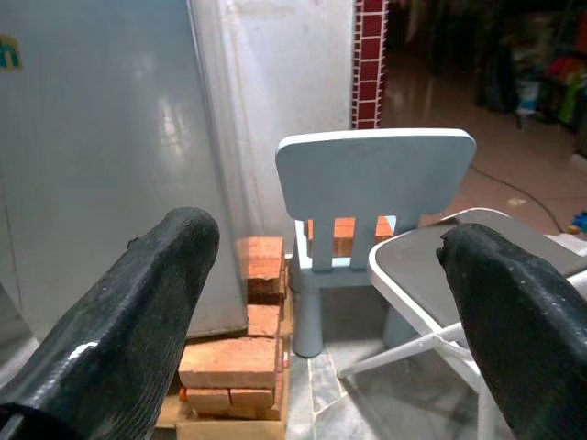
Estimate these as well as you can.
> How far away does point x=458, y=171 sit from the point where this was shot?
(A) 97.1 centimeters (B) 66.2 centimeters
(B)
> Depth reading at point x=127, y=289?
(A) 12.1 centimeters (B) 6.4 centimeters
(B)
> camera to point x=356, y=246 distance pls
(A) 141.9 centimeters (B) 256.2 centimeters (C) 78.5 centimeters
(C)
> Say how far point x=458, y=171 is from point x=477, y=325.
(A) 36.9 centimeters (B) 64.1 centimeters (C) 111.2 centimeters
(B)
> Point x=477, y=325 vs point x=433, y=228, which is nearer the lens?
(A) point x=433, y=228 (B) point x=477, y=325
(B)
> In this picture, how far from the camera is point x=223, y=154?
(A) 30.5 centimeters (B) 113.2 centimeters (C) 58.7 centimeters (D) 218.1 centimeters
(C)
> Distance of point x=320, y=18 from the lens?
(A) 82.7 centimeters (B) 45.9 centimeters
(A)
